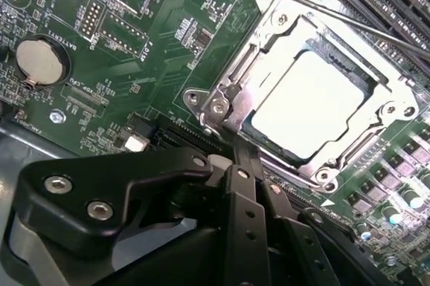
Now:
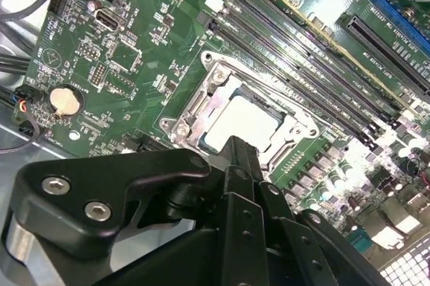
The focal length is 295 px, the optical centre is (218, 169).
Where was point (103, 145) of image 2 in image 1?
[101, 131]
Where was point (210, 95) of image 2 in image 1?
[265, 51]
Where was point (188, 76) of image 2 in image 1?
[231, 22]
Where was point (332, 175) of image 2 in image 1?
[424, 174]
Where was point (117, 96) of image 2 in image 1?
[121, 54]
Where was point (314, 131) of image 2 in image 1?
[410, 110]
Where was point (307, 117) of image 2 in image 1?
[405, 87]
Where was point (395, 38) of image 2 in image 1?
out of view
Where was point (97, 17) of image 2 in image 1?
out of view
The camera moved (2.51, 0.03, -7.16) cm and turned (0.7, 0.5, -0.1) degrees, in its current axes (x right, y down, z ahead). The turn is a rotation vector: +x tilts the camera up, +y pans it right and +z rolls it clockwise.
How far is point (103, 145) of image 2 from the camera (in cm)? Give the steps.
In image 1: (101, 131)
Lens distortion: small
Without the rotation = (101, 131) rotated by (-0.7, -0.5, 0.1) degrees = (98, 134)
Parallax in y = 134 - 145 = -11 px
Pixels from centre = 134 - 169 = -35 px
Depth = (focal length * move down - pixels from centre * move ahead) / parallax = (295 * 0.03 - (-35) * (-7.16)) / (-11) = (8.85 - 250.6) / (-11) = -241.75 / (-11) = 22.0 cm
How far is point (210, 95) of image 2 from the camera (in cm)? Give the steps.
In image 1: (265, 51)
Lens distortion: small
Without the rotation = (265, 51) rotated by (-0.7, -0.5, 0.1) degrees = (262, 55)
Parallax in x = 262 - 210 = 52 px
Pixels from centre = 262 - 218 = 44 px
Depth = (focal length * move right - pixels from centre * move ahead) / parallax = (295 * 2.51 - 44 * (-7.16)) / 52 = (740.45 - (-315.04)) / 52 = 1055.49 / 52 = 20.3 cm
